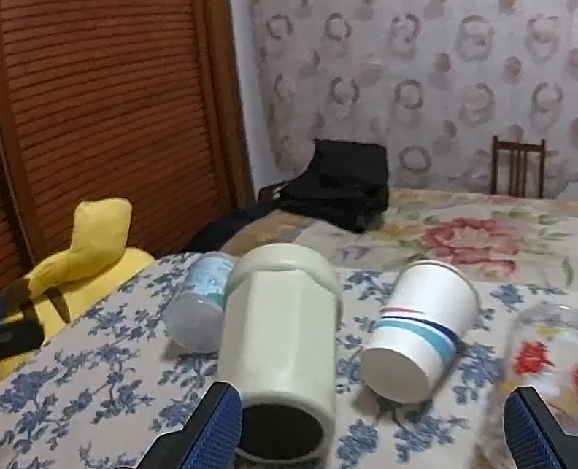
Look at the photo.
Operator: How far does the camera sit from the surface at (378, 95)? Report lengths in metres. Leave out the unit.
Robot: 2.041
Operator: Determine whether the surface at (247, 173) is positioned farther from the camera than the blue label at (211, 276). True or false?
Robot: true
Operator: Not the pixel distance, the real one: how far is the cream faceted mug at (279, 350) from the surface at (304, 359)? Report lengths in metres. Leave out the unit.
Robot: 0.015
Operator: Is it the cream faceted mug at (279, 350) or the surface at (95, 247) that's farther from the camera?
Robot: surface at (95, 247)
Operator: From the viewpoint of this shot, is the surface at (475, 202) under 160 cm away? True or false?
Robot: true
